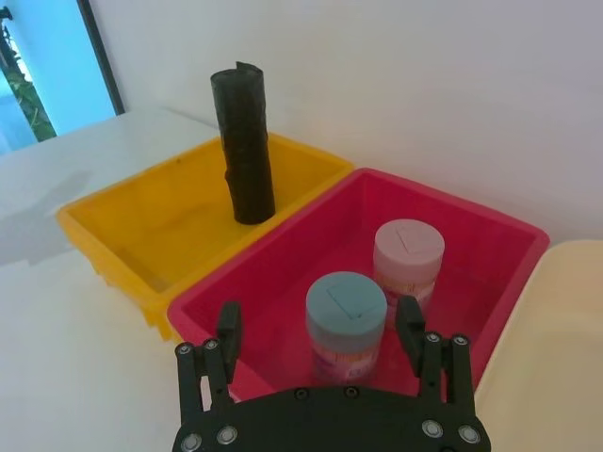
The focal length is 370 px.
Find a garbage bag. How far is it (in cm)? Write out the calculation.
Pixel: (243, 141)
Endpoints: (222, 146), (267, 140)
Size in the image = √((267 − 222)² + (146 − 140)²) = 45 px
Real size ≈ 4.3 cm
Distance = focal length × real size ÷ size in the image = 370 × 4.3 ÷ 45 = 35.4 cm
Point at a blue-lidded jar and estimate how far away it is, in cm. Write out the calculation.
Pixel: (346, 316)
Endpoints: (307, 325), (383, 325)
Size in the image = 383 − 307 = 76 px
Real size ≈ 4.4 cm
Distance = focal length × real size ÷ size in the image = 370 × 4.4 ÷ 76 = 21.4 cm
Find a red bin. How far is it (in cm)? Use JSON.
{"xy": [509, 236], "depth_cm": 29.1}
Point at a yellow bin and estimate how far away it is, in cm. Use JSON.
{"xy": [103, 231], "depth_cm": 36.7}
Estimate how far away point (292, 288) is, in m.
0.333
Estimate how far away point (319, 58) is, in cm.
41.4
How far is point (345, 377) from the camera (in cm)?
23.0
